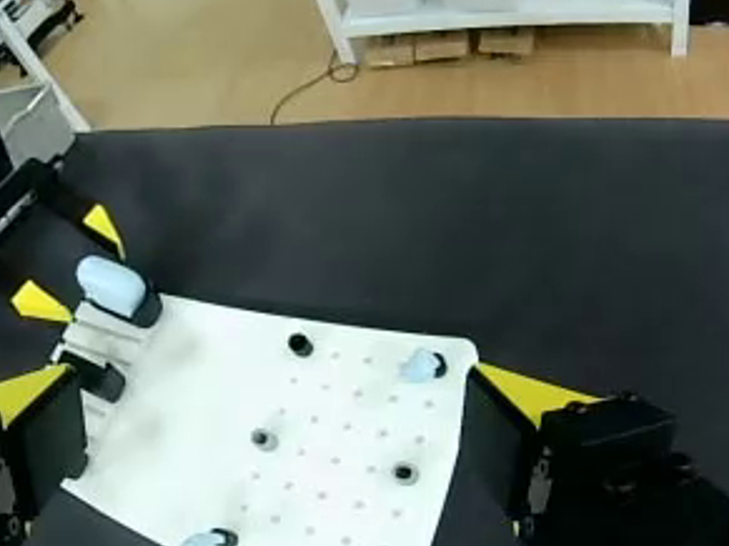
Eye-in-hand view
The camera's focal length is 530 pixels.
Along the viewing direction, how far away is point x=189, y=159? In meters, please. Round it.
Roughly 0.46 m.
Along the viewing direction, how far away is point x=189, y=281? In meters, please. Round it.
Roughly 0.38 m.
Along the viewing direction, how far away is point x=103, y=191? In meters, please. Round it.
Roughly 0.47 m.
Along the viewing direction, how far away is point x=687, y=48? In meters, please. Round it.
Roughly 1.33 m.
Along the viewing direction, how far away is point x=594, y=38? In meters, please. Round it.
Roughly 1.47 m.
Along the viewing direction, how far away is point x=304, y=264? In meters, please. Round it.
Roughly 0.35 m.
